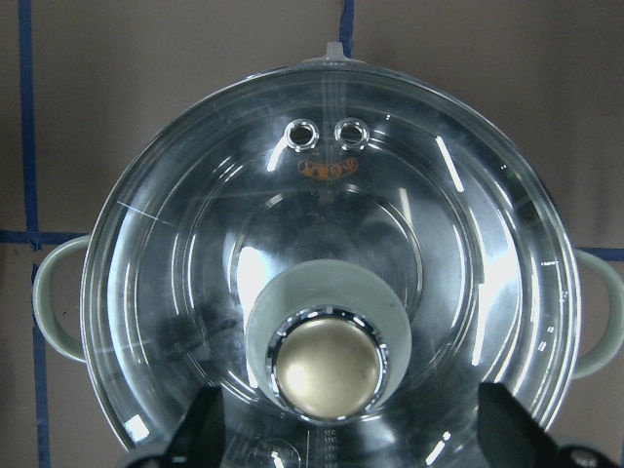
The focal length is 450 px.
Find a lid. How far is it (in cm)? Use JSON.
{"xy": [347, 166], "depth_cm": 25.8}
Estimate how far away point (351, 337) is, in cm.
15.7
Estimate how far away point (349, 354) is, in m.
0.157
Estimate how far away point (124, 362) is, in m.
0.224
